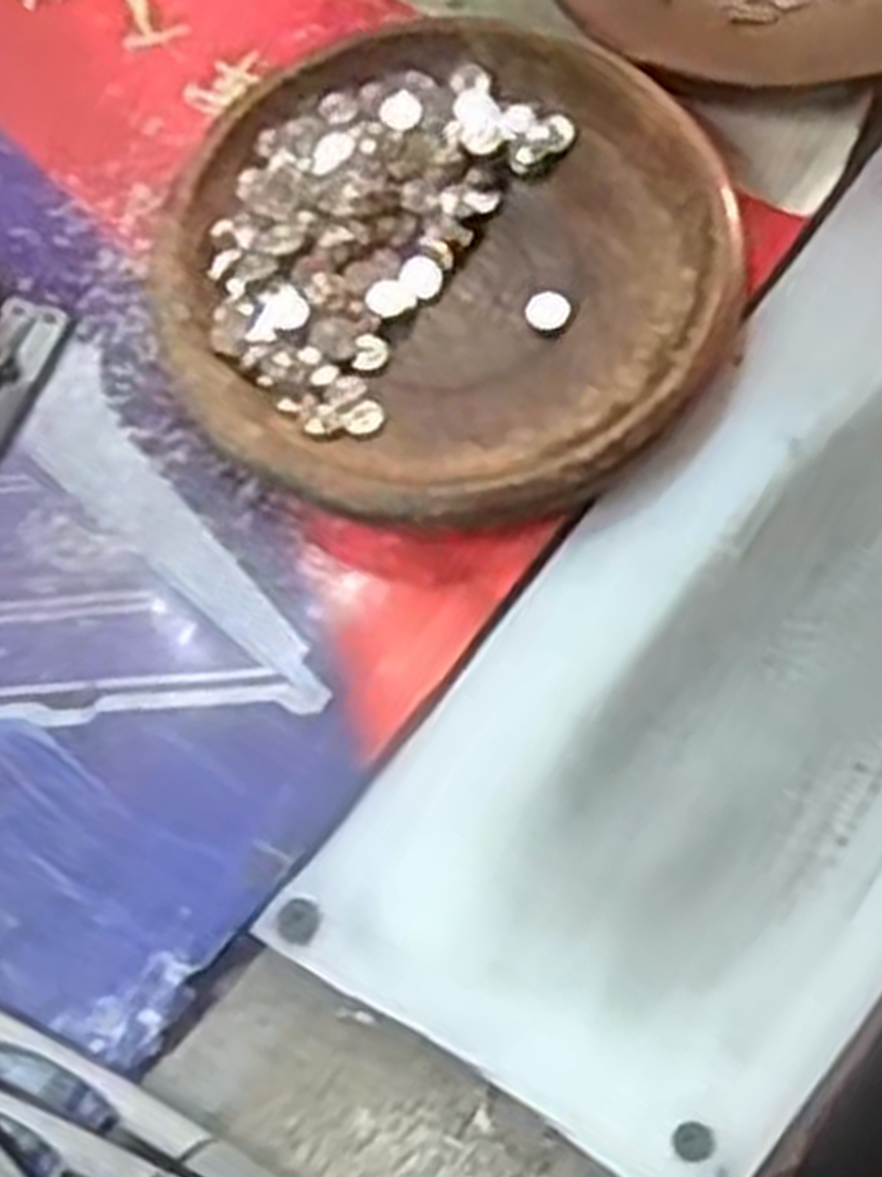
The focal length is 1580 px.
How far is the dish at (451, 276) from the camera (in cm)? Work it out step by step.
Endpoints: (150, 272), (748, 272)
Actual size ≈ 11.9 cm
Apparent size = 748 - 150 = 598 px
Depth = focal length * actual size / apparent size = 1580 * 11.9 / 598 = 31.4 cm
